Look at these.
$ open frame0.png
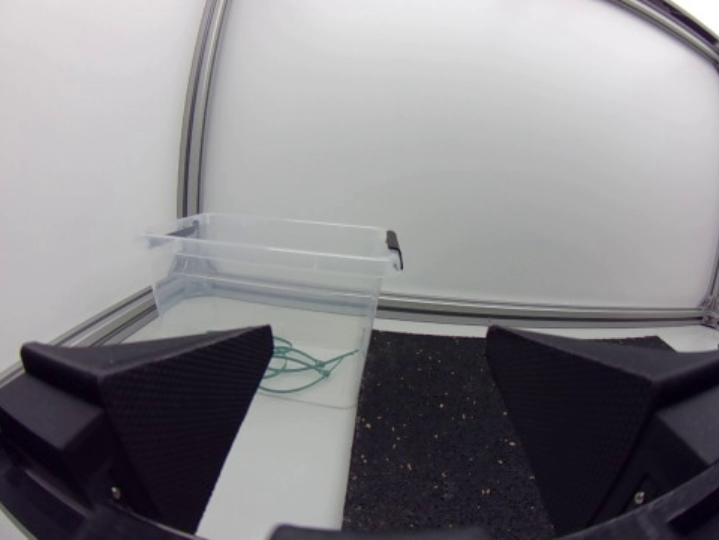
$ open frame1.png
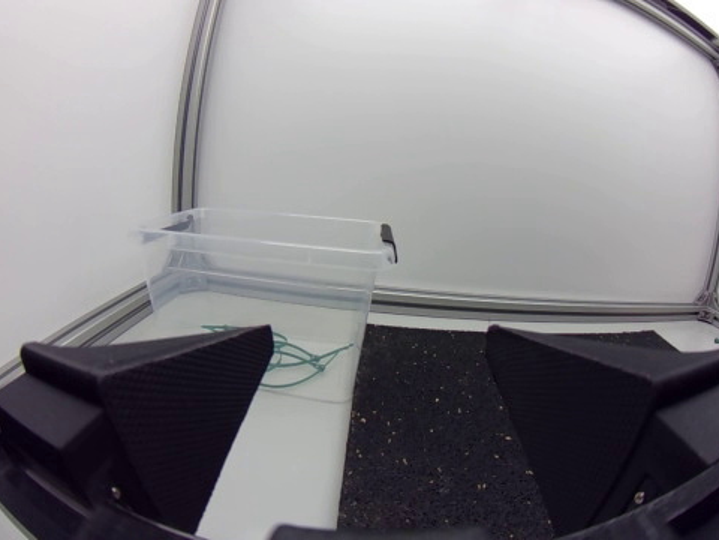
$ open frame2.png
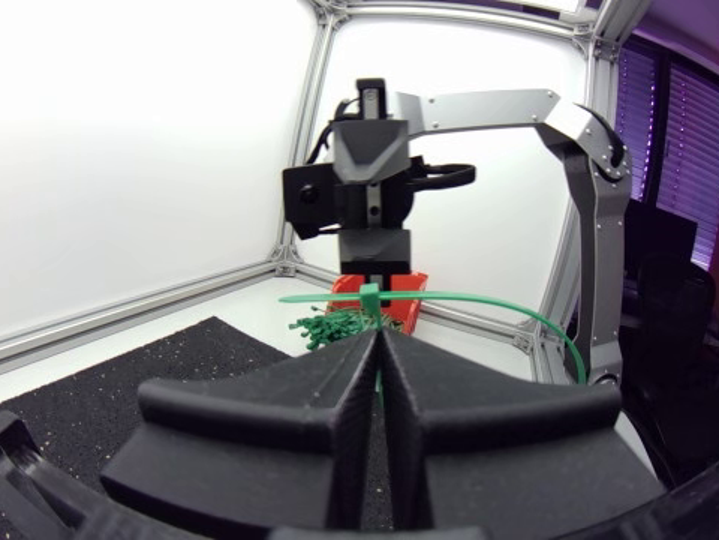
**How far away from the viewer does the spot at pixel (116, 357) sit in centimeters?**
about 39.7 cm

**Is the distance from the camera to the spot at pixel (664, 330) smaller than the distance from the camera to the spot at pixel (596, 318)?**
no

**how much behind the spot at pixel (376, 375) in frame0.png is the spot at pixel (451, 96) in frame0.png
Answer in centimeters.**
about 14.2 cm

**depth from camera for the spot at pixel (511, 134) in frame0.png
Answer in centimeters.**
about 55.2 cm

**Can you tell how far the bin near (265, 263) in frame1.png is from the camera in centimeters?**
about 29.3 cm

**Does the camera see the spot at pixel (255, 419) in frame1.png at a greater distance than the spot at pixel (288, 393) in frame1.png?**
no

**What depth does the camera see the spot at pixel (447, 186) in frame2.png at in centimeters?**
about 27.6 cm

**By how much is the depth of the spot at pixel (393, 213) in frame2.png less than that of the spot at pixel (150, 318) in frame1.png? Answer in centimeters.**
22.0 cm

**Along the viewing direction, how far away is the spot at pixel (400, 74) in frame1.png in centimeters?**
about 53.6 cm

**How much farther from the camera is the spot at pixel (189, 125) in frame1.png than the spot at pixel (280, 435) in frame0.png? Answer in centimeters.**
24.8 cm

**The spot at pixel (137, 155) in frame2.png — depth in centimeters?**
about 47.3 cm

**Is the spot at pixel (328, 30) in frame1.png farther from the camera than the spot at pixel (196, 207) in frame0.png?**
no

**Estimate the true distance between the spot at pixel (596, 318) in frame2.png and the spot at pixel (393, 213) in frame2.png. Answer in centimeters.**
about 26.0 cm

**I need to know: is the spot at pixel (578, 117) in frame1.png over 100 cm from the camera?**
no

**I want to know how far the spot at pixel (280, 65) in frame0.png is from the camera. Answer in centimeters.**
about 55.1 cm

